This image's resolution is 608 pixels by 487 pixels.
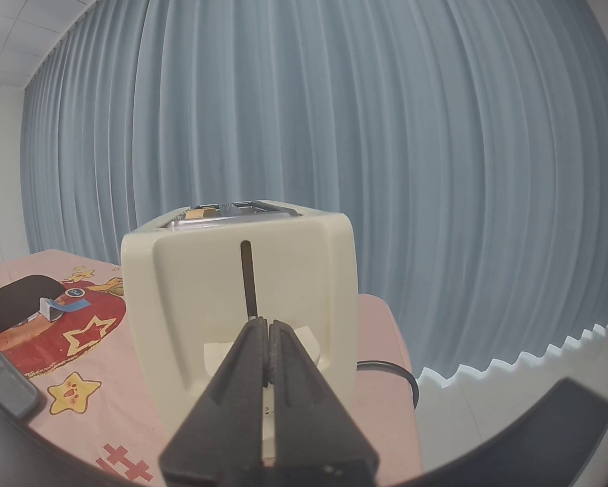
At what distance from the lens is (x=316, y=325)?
0.366 ft

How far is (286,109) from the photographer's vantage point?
726mm

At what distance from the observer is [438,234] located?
30.76 inches

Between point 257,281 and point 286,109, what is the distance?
0.822m

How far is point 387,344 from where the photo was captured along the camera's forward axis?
0.237 metres

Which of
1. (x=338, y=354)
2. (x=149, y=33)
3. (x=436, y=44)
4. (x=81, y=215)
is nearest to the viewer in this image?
(x=338, y=354)

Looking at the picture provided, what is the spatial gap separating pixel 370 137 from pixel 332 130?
149mm

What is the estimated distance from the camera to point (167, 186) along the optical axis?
888mm

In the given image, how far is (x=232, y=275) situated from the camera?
0.300 ft

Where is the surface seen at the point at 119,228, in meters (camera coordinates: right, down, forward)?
(-1.095, -0.056, 1.009)

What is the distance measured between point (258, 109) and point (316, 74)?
10.64 inches

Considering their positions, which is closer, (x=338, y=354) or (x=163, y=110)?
(x=338, y=354)

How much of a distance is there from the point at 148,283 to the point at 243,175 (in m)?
0.809

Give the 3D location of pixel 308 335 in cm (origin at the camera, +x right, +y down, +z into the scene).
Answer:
(0.3, 4.7, 10.8)

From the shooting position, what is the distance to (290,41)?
648 millimetres

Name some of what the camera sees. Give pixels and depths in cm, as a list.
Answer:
- toaster (205, 286): 8.8 cm

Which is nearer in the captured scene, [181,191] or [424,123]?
[424,123]

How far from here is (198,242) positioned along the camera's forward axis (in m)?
0.085
